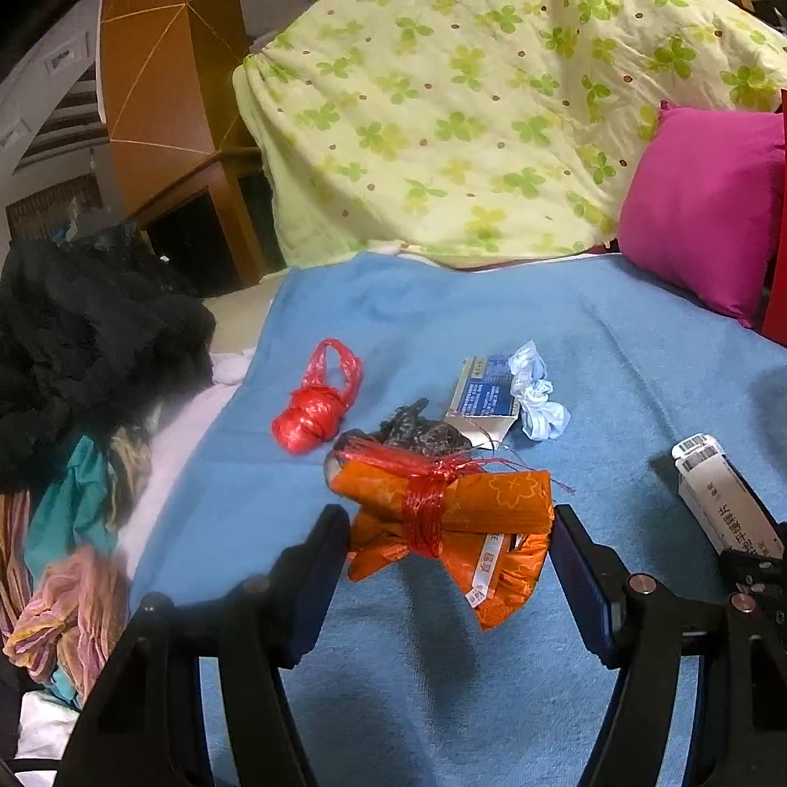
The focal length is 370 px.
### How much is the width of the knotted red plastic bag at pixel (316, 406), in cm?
5.4 cm

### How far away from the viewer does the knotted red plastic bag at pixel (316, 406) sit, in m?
0.336 m

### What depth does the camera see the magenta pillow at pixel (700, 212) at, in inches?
14.4 in

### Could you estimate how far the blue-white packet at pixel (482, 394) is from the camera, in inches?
12.2 in

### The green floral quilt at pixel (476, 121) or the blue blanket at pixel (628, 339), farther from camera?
the green floral quilt

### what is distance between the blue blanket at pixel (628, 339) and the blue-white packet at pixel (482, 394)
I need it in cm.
20.2 cm

